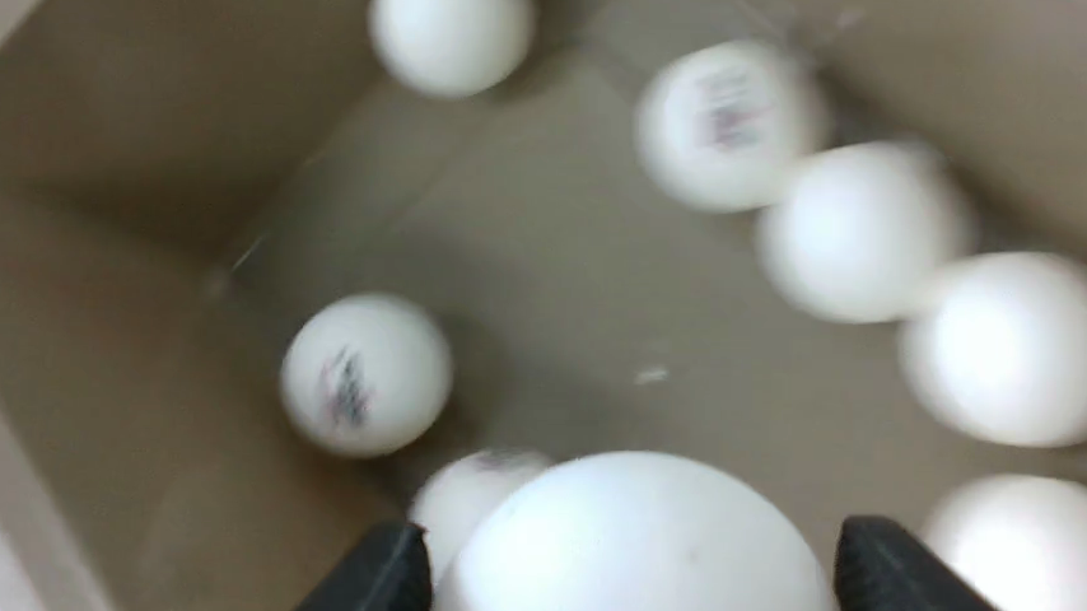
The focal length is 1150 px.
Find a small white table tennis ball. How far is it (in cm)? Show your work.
Pixel: (367, 374)
Endpoints: (307, 435), (426, 315)
Apparent span = √((426 - 307)² + (435 - 315)²) = 169 px
Real span ≈ 4.3 cm
Distance from the camera = focal length · real span / apparent span = 1150 · 4.3 / 169 = 29.3 cm
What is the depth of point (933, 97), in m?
0.27
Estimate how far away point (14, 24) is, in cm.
25.8
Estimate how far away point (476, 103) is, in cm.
32.5
